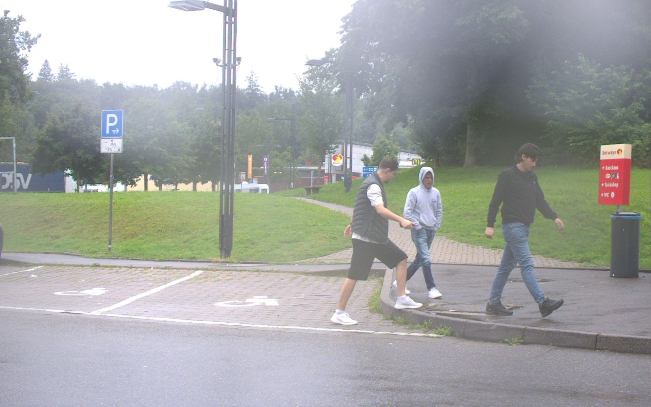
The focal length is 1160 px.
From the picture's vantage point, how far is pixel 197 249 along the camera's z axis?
25228mm

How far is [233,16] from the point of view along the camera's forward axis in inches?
912

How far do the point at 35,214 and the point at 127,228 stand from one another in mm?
3902

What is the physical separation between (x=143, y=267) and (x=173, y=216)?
6.84 metres

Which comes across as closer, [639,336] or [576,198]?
[639,336]

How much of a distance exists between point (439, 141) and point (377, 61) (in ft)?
27.7

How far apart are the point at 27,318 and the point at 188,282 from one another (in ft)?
16.9

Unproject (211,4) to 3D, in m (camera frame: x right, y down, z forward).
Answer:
(-2.12, -3.68, 22.06)

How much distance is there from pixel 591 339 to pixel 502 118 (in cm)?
3592

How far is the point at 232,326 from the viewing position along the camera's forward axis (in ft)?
43.3

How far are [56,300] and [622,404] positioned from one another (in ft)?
32.9

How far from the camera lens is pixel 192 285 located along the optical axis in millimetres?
18280

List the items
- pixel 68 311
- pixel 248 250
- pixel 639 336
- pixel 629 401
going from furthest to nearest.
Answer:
pixel 248 250 → pixel 68 311 → pixel 639 336 → pixel 629 401

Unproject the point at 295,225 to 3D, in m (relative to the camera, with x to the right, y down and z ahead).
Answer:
(-0.62, 0.58, 26.43)

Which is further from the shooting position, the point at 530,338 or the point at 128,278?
the point at 128,278

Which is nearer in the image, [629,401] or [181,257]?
[629,401]

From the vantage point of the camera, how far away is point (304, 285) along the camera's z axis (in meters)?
18.2

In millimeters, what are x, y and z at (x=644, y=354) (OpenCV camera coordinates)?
(2893, 1393, 10473)

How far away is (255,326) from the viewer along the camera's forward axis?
13.4 metres

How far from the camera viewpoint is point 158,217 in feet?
94.5

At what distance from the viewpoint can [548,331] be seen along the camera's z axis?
442 inches

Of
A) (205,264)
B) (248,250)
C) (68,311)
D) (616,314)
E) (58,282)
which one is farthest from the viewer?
(248,250)

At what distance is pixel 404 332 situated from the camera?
12.6m
